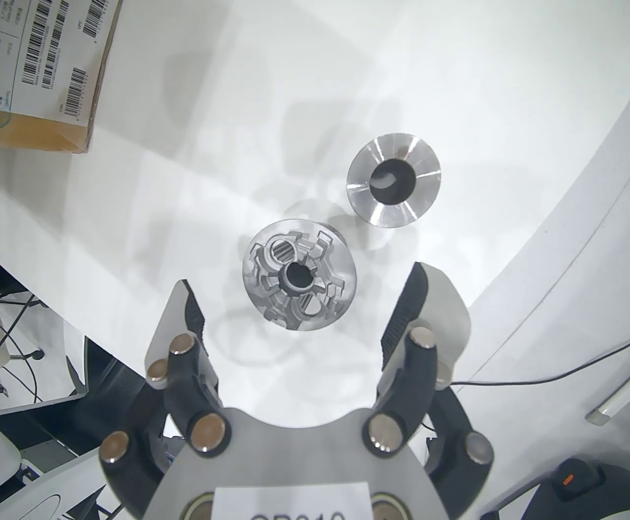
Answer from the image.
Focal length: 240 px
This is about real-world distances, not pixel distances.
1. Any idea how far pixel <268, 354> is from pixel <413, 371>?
~6.5 inches
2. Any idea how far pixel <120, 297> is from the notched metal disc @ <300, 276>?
~8.2 inches
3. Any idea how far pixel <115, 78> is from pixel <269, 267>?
~7.7 inches
